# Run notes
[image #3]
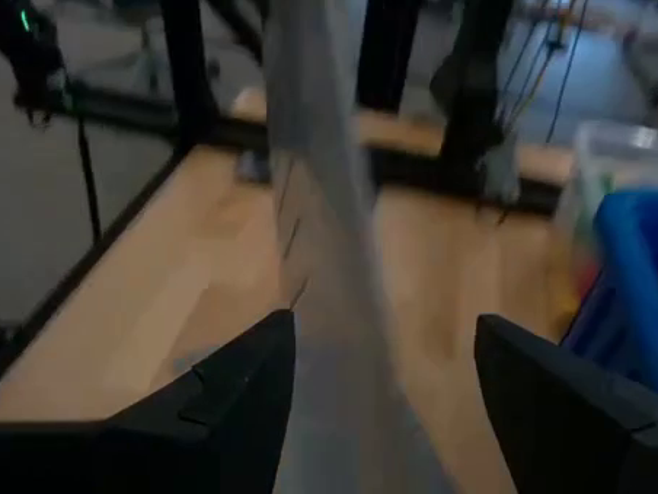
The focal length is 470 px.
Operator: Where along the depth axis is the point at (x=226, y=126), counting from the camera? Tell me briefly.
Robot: Somewhere near 72.2 cm.
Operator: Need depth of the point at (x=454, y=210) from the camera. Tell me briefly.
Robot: The point at (x=454, y=210) sits about 65.1 cm away.
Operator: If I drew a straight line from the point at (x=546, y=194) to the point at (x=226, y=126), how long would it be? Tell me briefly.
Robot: I get 48.4 cm.
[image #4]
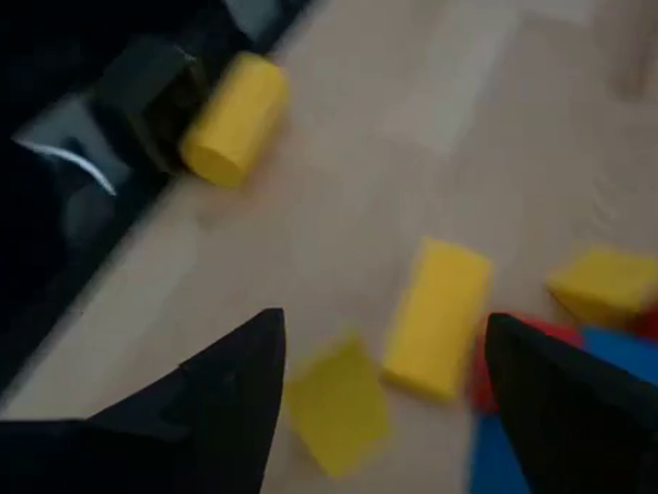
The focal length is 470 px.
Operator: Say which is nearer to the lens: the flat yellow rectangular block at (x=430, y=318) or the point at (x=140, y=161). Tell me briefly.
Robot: That's the flat yellow rectangular block at (x=430, y=318).
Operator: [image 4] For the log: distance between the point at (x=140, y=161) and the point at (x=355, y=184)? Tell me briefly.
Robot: 10.1 cm or so.
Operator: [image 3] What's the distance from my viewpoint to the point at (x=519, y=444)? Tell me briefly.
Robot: 8.4 cm, roughly.
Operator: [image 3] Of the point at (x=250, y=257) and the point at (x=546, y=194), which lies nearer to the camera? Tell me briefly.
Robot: The point at (x=250, y=257), I think.
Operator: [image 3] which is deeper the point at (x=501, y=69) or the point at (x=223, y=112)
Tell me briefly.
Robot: the point at (x=223, y=112)
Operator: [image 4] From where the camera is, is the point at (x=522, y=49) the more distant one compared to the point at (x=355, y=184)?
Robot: yes
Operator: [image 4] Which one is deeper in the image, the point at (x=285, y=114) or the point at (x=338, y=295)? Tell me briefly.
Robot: The point at (x=285, y=114) is further.
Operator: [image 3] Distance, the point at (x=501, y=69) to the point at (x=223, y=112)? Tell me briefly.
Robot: Best guess: 40.7 cm.
